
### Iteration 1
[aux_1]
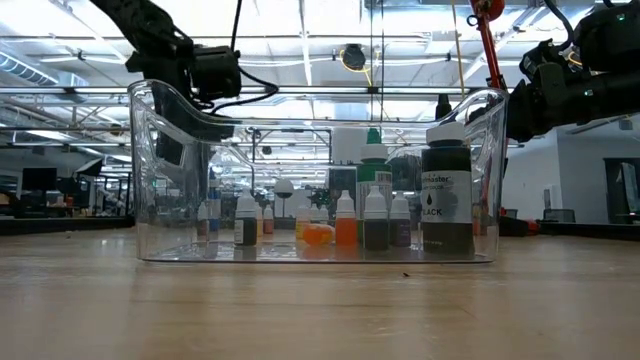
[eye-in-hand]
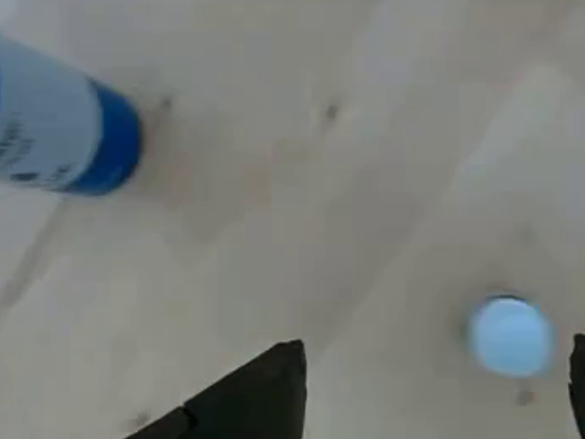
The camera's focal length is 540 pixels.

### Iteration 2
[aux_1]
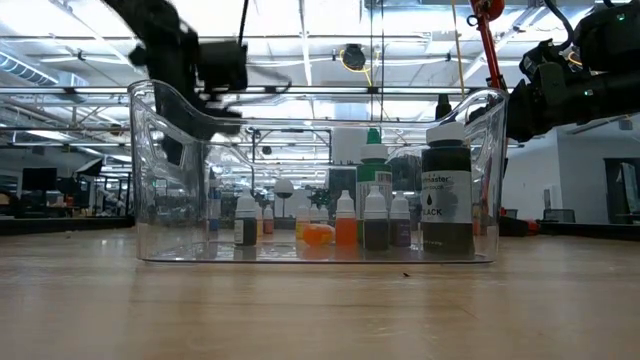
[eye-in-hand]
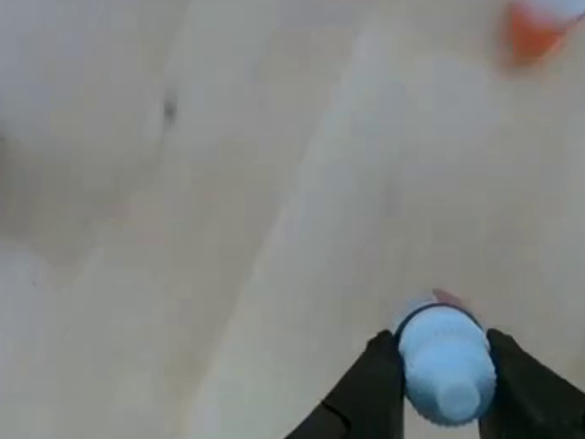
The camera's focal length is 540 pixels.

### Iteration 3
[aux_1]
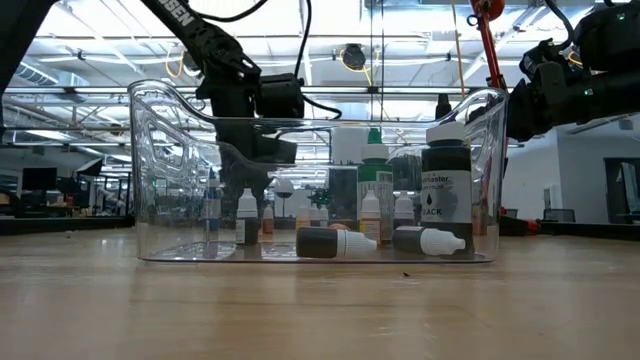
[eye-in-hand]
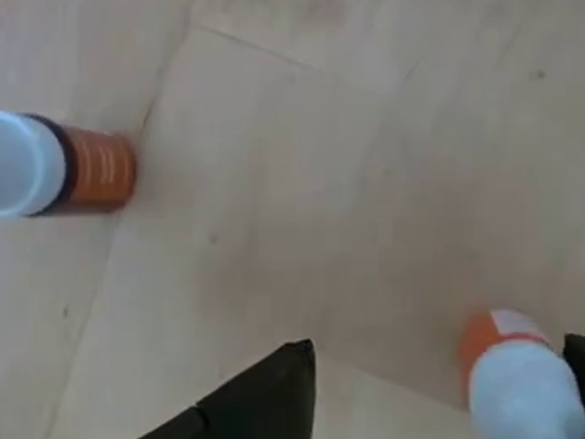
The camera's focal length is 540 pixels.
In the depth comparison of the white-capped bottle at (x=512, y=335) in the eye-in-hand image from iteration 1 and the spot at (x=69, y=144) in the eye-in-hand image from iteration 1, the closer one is the white-capped bottle at (x=512, y=335) in the eye-in-hand image from iteration 1.
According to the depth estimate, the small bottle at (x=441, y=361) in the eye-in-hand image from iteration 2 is 8 cm from the camera.
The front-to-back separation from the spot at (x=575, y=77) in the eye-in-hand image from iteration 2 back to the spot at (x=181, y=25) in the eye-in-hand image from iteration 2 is 2 cm.
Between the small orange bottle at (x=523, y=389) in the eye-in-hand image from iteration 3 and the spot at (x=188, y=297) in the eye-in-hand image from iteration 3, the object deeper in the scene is the spot at (x=188, y=297) in the eye-in-hand image from iteration 3.
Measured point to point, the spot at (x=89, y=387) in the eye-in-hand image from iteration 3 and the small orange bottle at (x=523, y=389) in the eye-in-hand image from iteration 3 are 10 cm apart.
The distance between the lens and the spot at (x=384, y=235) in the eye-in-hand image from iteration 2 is 15 cm.
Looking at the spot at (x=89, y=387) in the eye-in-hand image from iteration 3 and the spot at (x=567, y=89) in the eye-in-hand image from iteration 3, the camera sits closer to the spot at (x=567, y=89) in the eye-in-hand image from iteration 3.
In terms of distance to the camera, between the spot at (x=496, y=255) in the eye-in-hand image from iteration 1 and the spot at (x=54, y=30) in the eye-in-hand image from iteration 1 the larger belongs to the spot at (x=54, y=30) in the eye-in-hand image from iteration 1.
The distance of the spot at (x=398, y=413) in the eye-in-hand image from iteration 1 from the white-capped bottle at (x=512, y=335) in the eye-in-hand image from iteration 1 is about 5 cm.
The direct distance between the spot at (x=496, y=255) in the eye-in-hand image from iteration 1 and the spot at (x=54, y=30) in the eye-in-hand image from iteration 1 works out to 16 cm.
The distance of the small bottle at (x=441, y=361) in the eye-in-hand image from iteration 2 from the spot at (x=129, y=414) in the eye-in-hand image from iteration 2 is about 11 cm.
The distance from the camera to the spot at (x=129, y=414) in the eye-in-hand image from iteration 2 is 17 cm.
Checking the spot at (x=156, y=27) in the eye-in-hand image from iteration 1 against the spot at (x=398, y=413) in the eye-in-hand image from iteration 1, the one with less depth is the spot at (x=398, y=413) in the eye-in-hand image from iteration 1.
